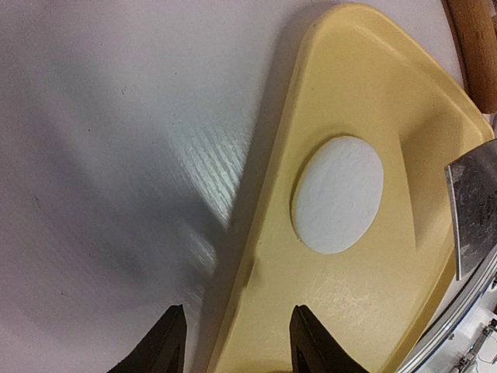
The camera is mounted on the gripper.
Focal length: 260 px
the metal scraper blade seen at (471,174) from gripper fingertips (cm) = 13.1
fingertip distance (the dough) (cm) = 6.4
